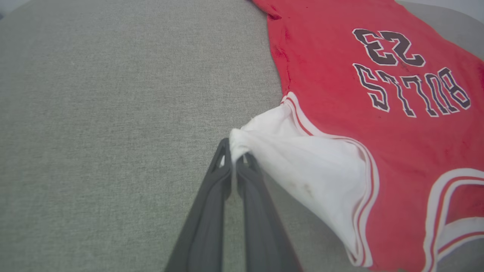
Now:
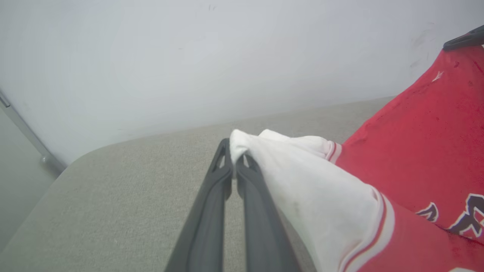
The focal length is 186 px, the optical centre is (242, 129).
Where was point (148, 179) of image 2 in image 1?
[114, 16]
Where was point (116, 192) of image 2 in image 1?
[74, 26]
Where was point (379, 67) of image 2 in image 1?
out of view
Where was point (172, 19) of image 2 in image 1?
out of view
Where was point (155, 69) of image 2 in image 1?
out of view
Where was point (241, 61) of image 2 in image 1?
out of view
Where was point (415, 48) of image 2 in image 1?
out of view
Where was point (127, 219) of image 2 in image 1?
[87, 48]
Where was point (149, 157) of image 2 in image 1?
[116, 0]
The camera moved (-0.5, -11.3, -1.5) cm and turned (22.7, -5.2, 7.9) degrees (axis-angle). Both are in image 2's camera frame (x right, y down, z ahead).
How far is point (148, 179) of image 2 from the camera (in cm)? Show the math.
Same point in image 1: (114, 16)
Lens distortion: too large to triangulate
Estimated depth ≈ 32.9 cm
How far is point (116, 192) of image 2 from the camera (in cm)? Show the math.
Same point in image 1: (74, 26)
Lens distortion: too large to triangulate
Estimated depth ≈ 31.1 cm
